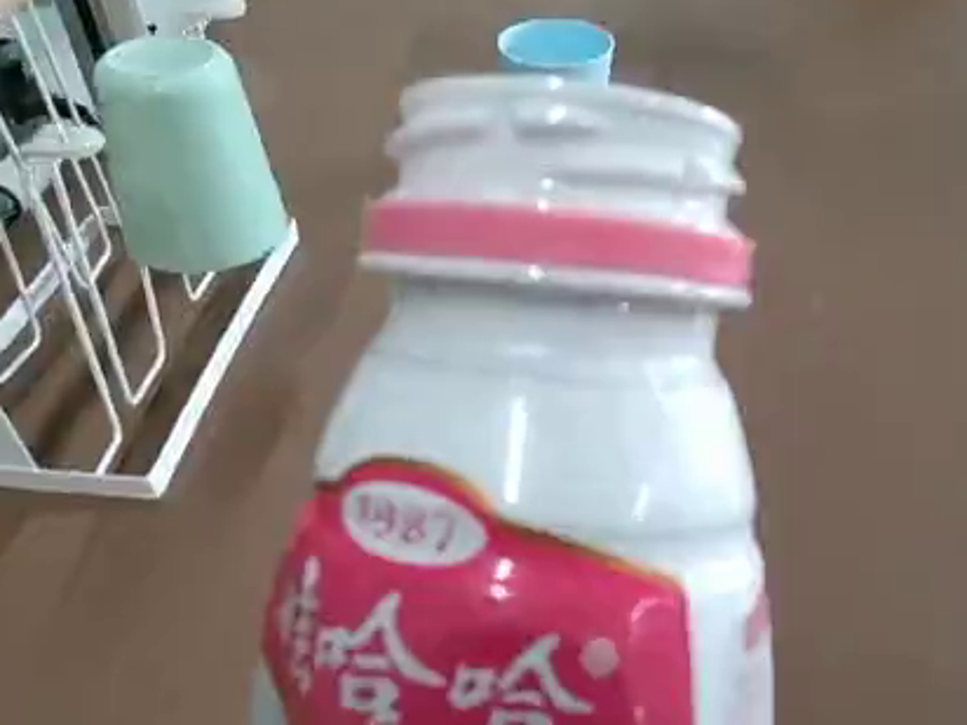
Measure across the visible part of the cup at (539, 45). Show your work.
Actual size ≈ 7.6 cm
Opposite edges: (497, 41), (614, 54)
Size in pixels = √((614 − 497)² + (54 − 41)²) = 118 px
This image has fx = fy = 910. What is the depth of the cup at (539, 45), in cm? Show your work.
Distance from the camera = focal length × actual size / size in pixels = 910 × 7.6 / 118 = 58.6 cm
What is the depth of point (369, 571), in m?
0.078
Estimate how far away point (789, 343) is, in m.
0.513
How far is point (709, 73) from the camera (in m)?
0.752
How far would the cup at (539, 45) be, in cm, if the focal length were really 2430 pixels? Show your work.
Distance from the camera = focal length × actual size / size in pixels = 2430 × 7.6 / 118 = 156.5 cm
